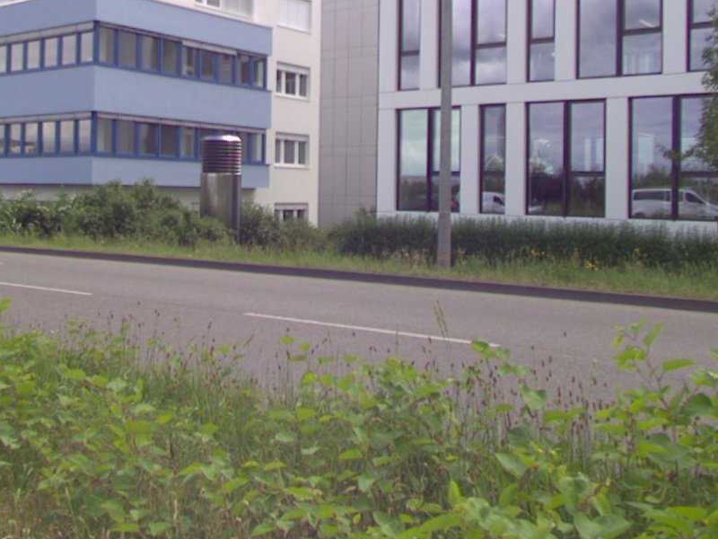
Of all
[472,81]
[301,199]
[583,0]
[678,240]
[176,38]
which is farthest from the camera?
[301,199]

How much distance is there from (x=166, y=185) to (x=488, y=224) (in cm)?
1860

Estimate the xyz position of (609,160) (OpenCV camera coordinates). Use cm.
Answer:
(625, -271, 2333)

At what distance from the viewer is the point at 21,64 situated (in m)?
37.7

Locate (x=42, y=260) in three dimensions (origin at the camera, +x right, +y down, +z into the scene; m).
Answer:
(-6.18, -0.14, 17.01)

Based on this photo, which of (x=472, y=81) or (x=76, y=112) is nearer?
(x=472, y=81)

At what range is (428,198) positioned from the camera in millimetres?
26316

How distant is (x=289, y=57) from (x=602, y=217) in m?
27.1

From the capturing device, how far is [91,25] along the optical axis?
115 feet

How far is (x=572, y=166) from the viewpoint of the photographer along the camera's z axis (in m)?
24.2

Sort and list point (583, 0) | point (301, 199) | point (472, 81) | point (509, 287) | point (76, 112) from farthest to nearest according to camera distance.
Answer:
point (301, 199)
point (76, 112)
point (472, 81)
point (583, 0)
point (509, 287)

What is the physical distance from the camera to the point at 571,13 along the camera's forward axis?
23.6m

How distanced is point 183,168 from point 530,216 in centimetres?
1964

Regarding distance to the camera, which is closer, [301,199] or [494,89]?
[494,89]

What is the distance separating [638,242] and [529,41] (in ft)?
20.0

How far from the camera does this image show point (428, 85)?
25985 millimetres

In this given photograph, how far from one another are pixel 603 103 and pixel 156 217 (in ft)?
43.0

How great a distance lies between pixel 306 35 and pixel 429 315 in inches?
1584

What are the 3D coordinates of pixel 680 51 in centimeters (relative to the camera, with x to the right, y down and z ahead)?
(770, -515, 2222)

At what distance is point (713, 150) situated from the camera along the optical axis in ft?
56.9

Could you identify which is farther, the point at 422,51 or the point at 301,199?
the point at 301,199

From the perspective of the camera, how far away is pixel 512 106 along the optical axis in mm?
24627

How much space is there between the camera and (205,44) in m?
40.3
